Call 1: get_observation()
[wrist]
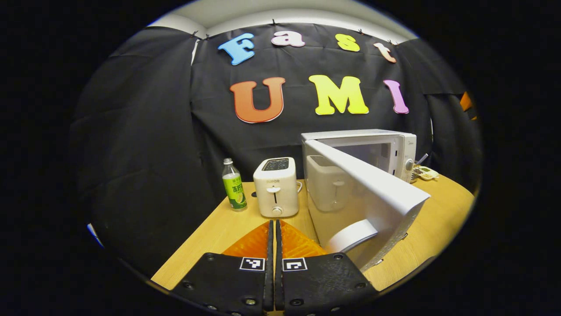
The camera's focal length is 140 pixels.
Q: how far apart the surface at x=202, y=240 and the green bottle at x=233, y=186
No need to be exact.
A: The 3D distance between the surface at x=202, y=240 and the green bottle at x=233, y=186 comes to 21 centimeters.
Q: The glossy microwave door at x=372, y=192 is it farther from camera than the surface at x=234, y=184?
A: No.
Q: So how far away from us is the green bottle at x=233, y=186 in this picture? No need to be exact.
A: The estimated depth of the green bottle at x=233, y=186 from the camera is 41 centimeters.
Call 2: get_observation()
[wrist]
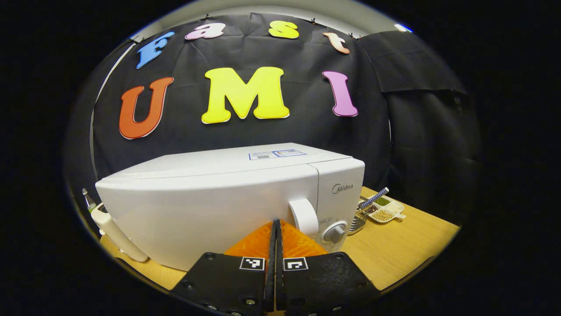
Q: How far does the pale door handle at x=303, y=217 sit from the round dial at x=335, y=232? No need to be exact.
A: The estimated distance from the pale door handle at x=303, y=217 to the round dial at x=335, y=232 is 8 centimeters.
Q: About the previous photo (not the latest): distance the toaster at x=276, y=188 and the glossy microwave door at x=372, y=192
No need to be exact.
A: The toaster at x=276, y=188 and the glossy microwave door at x=372, y=192 are 28 centimeters apart.
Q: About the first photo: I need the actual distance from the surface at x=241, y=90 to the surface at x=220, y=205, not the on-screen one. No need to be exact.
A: The vector from the surface at x=241, y=90 to the surface at x=220, y=205 has a length of 66 centimeters.
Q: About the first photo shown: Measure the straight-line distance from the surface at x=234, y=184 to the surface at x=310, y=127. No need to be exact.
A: The actual distance between the surface at x=234, y=184 and the surface at x=310, y=127 is close to 52 centimeters.
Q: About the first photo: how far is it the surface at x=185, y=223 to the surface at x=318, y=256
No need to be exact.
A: The distance from the surface at x=185, y=223 to the surface at x=318, y=256 is 80 centimeters.
